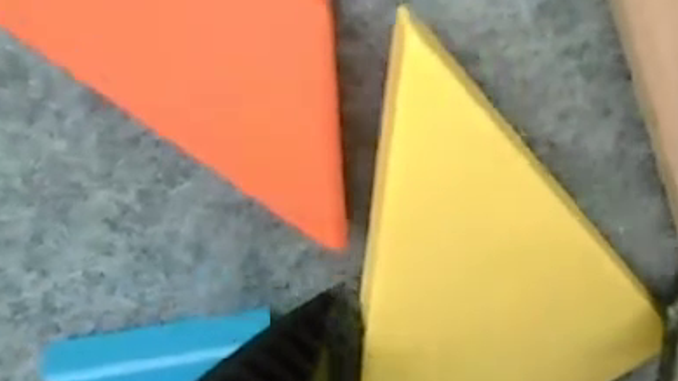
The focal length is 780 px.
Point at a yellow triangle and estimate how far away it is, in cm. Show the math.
Pixel: (480, 298)
Endpoints: (364, 270), (656, 303)
Size in pixels = sqrt((656 - 364)^2 + (303 - 270)^2) = 294 px
Real size ≈ 4.3 cm
Depth = focal length * real size / size in pixels = 780 * 4.3 / 294 = 11.4 cm
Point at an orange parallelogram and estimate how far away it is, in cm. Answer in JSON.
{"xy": [150, 2], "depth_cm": 8.1}
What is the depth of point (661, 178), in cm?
11.1
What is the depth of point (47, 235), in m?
0.109
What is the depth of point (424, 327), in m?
0.112
